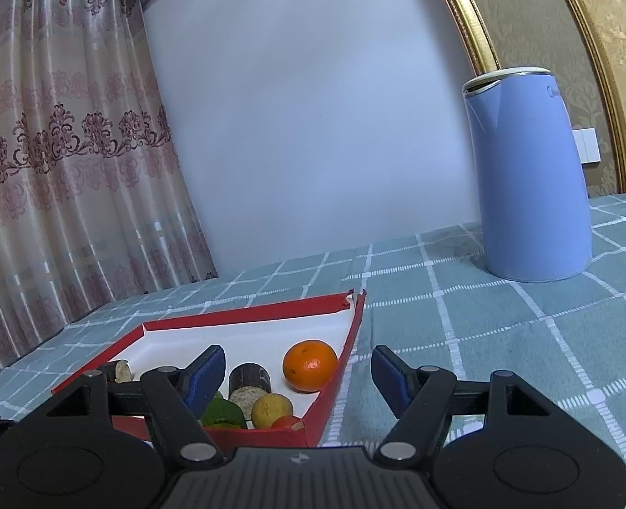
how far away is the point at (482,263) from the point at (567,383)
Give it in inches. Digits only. 10.0
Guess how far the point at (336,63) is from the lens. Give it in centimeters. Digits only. 97.3
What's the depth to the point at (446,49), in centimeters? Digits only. 81.3
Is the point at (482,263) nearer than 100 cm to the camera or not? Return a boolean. true
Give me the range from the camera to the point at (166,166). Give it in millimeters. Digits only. 1386
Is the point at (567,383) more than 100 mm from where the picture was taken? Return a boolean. true
